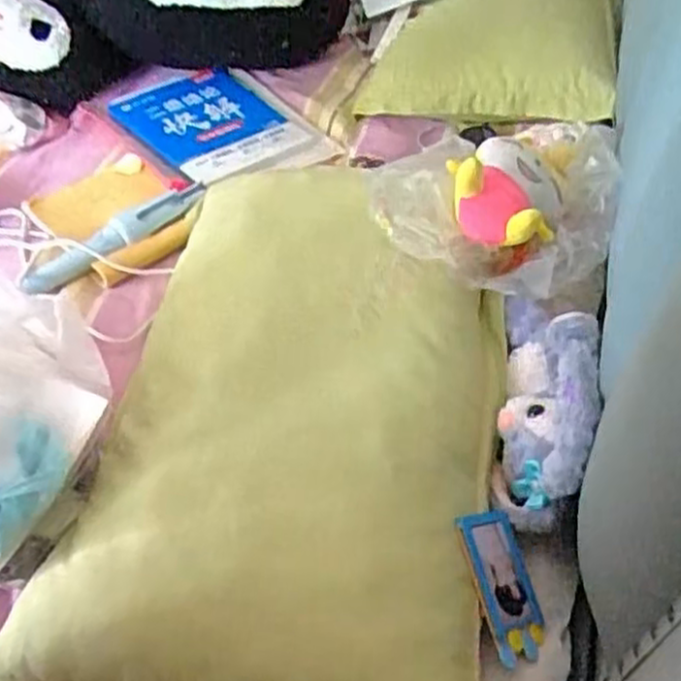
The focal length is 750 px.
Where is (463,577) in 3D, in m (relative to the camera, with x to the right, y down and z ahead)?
(0.099, 0.192, 0.592)

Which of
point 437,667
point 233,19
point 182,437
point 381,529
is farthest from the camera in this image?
point 233,19

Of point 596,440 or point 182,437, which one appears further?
point 182,437

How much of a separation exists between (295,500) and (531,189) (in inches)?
16.25

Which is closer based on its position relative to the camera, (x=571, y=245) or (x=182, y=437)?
(x=182, y=437)

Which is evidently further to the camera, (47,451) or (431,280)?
(431,280)

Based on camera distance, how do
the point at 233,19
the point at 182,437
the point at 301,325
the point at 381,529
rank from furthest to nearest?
the point at 233,19
the point at 301,325
the point at 182,437
the point at 381,529

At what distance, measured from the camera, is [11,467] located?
643mm

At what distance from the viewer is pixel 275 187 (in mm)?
936

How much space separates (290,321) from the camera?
0.783 m

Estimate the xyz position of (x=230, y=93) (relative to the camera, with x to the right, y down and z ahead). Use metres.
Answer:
(-0.172, -0.389, 1.247)

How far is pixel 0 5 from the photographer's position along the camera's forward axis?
48.85 inches

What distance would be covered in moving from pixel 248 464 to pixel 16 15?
0.941 metres

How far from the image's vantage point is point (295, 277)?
0.844 m

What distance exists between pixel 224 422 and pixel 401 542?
8.06 inches

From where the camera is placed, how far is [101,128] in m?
1.223

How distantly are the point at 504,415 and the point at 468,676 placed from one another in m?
0.233

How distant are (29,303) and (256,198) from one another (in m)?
0.332

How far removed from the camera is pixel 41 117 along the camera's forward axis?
1.192 meters

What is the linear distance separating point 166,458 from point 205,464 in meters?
0.040

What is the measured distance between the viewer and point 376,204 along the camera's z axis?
0.824 metres

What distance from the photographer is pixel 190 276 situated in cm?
89.8

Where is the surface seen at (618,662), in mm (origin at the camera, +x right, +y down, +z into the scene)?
(222, 256, 569)
